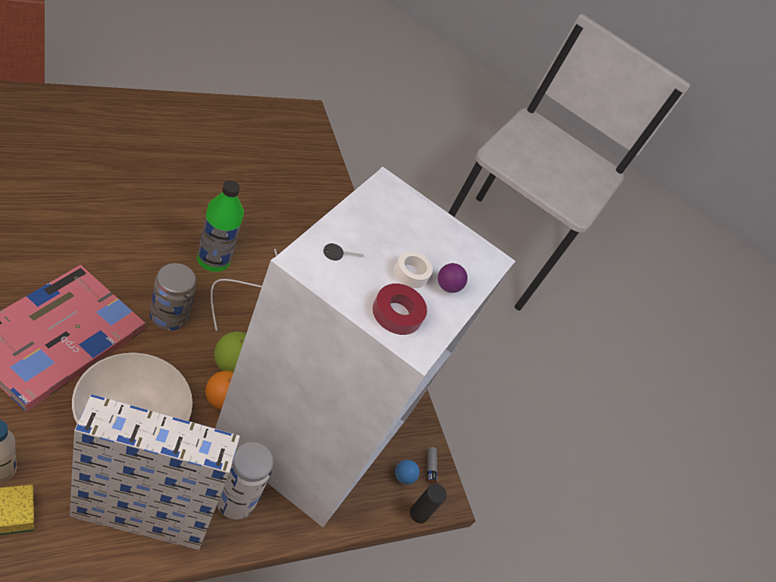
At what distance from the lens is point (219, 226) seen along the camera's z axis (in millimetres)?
1466

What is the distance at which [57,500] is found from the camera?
1.204 m

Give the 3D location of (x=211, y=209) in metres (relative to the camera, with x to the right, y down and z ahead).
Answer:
(-0.326, -0.150, 1.459)

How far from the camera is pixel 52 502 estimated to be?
1201mm

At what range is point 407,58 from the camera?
3.628 m

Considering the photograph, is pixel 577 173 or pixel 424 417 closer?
pixel 424 417

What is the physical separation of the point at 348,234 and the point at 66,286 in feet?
2.051

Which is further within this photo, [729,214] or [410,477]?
[729,214]

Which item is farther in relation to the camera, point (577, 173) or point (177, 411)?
point (577, 173)

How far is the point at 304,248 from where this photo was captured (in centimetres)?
102.6

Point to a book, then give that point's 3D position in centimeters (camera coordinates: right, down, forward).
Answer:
[60, 335], at (-55.7, 7.5, 134.8)

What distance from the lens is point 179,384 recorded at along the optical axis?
1.341 meters

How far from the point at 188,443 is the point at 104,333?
437 millimetres

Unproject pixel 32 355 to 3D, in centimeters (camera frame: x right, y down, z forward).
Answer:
(-58.8, 10.6, 131.0)

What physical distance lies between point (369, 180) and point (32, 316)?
0.647 m

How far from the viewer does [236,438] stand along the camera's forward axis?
41.58 inches

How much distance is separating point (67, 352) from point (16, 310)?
0.393 feet

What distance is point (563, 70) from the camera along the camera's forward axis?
269.1cm
